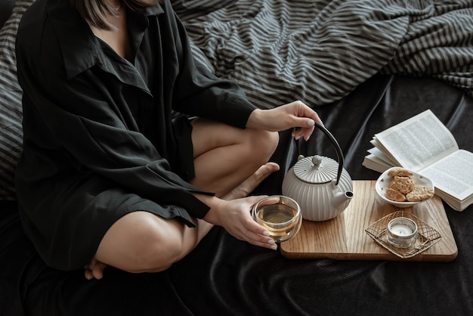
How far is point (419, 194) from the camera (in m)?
1.23
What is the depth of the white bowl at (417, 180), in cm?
128.2
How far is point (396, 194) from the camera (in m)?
1.24
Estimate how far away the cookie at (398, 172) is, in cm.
128.8
